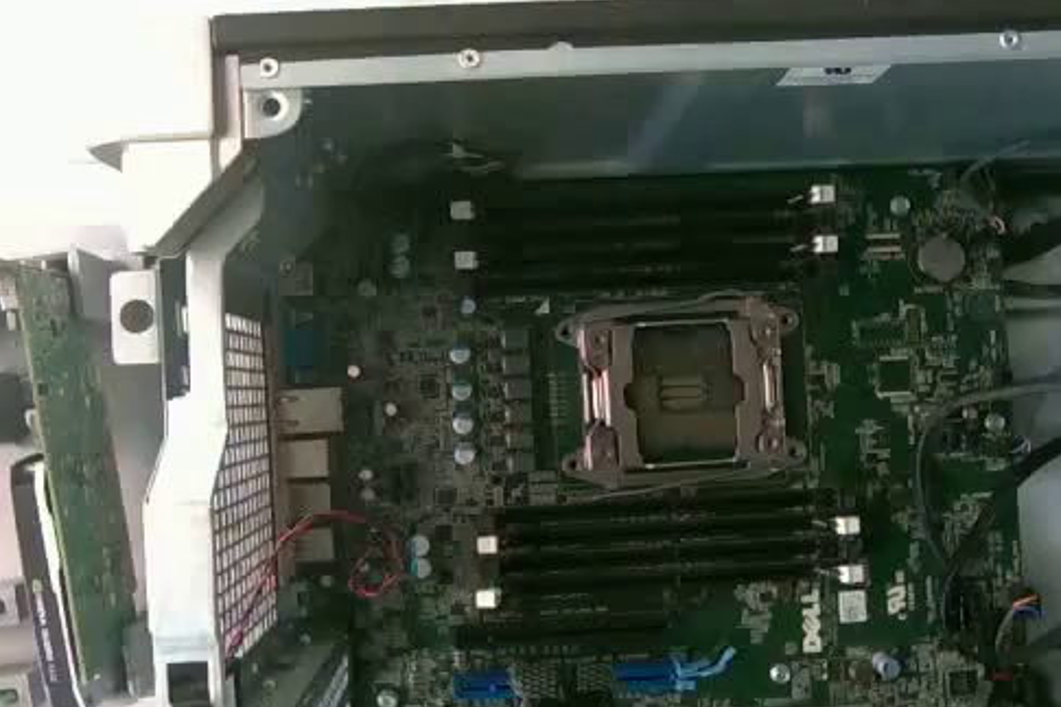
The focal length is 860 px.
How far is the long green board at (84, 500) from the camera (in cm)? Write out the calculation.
Actual size ≈ 16.2 cm
Endpoints: (48, 264), (115, 693)
Size in pixels = √((115 - 48)² + (693 - 264)²) = 434 px
Distance from the camera = focal length × actual size / size in pixels = 860 × 16.2 / 434 = 32.1 cm
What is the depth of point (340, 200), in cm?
35.7
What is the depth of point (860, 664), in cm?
36.1
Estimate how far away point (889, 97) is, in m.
0.278
